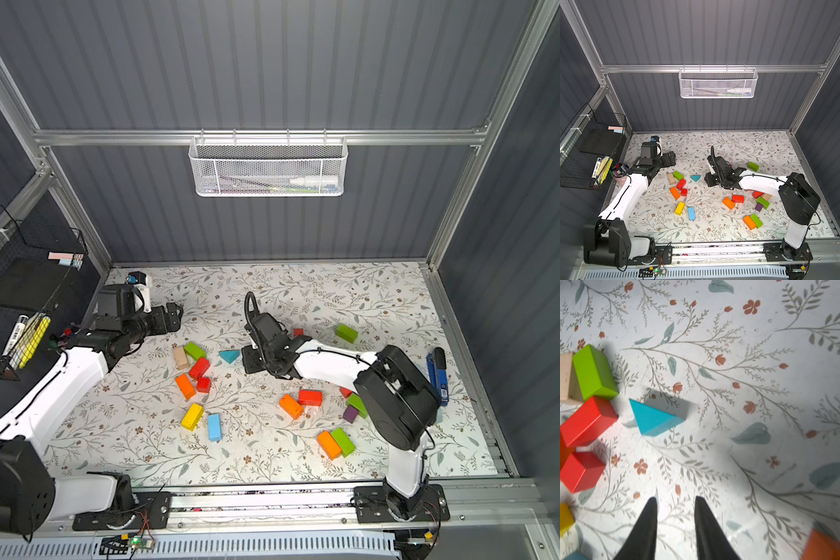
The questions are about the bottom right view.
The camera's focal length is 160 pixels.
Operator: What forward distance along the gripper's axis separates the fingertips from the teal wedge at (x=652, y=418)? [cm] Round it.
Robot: approx. 7 cm
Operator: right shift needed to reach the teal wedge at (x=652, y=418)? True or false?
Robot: false
